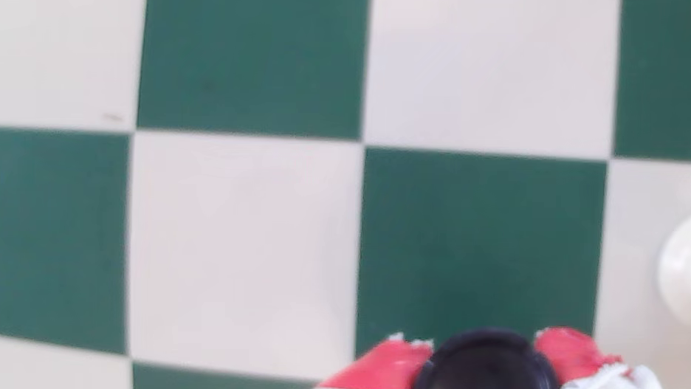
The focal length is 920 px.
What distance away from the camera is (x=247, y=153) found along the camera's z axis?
5.49 inches

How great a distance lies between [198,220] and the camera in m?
0.14

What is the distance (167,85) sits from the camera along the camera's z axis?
0.459 feet

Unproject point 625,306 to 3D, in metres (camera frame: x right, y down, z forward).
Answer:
(0.042, 0.017, 0.134)

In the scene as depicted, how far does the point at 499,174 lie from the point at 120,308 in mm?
65

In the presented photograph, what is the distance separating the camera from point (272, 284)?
14.1cm

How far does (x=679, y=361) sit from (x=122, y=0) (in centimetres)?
10.5

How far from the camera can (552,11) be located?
131mm

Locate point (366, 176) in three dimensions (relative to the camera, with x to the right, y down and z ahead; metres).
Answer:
(0.003, -0.003, 0.137)

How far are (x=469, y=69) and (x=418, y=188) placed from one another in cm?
1.9

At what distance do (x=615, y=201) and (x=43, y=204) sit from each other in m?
0.09

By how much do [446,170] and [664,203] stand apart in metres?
0.03

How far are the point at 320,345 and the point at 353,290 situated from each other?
1.0cm

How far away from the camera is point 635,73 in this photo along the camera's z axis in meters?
0.13

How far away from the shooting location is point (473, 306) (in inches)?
5.39

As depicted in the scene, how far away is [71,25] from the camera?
0.14 m

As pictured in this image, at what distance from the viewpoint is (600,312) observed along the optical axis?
0.13 meters

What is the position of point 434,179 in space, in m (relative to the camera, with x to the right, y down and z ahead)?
(0.013, -0.002, 0.136)
